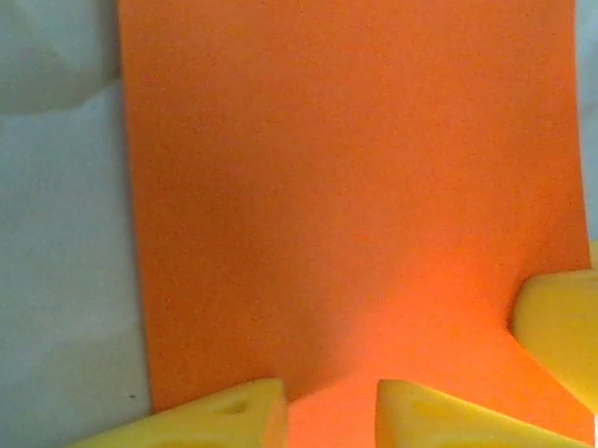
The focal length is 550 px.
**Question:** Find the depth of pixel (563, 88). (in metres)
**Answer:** Its depth is about 0.118 metres.

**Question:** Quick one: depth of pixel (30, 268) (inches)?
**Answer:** Pixel (30, 268) sits about 2.5 inches away.

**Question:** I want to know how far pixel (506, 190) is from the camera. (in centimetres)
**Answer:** About 11.7 centimetres.

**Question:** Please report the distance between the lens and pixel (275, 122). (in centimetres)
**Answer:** The camera is 7.7 centimetres from pixel (275, 122).

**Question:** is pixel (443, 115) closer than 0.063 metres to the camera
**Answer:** no

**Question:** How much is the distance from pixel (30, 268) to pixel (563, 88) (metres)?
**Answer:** About 0.110 metres, straight-line.

